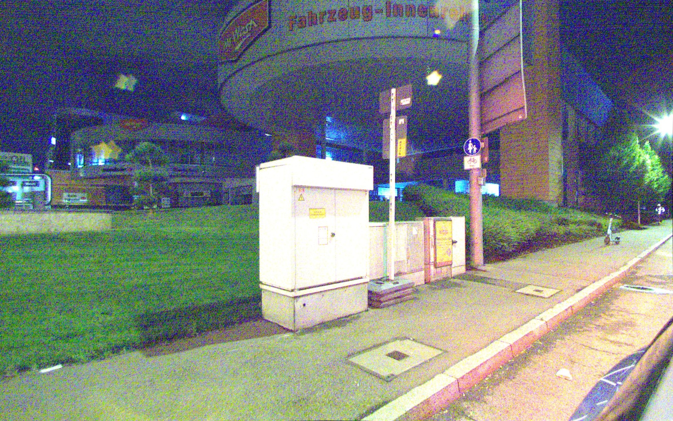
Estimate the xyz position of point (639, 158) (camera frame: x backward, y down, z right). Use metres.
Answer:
(-28.05, -3.69, 24.82)

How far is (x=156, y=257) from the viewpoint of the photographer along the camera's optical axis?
18.9 ft

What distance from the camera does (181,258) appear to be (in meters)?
5.98

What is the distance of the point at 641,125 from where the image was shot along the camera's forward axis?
3519 centimetres

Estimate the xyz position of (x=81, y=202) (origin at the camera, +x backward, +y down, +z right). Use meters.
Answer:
(-54.33, -0.60, -39.05)

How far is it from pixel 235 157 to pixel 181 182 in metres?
11.4

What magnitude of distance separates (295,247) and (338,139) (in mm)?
47354

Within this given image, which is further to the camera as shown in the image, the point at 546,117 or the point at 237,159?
the point at 237,159

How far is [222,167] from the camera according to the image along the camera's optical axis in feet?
165

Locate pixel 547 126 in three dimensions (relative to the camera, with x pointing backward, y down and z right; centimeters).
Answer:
(-2395, -527, 1482)

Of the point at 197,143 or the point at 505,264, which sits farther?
the point at 197,143

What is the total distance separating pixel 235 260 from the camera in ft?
21.0

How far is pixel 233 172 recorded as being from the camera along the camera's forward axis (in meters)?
51.4

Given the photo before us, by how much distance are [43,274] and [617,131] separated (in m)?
37.7

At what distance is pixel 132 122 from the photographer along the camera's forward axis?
155 ft

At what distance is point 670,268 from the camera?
865 cm

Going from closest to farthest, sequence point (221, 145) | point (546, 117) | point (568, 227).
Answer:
1. point (568, 227)
2. point (546, 117)
3. point (221, 145)

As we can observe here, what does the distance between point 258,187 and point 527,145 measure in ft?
84.3

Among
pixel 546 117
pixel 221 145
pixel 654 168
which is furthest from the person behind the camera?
pixel 221 145

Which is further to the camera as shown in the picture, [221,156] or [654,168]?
[221,156]

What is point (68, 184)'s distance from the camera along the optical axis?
5329 centimetres

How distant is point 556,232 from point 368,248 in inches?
531

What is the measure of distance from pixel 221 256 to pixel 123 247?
159 centimetres
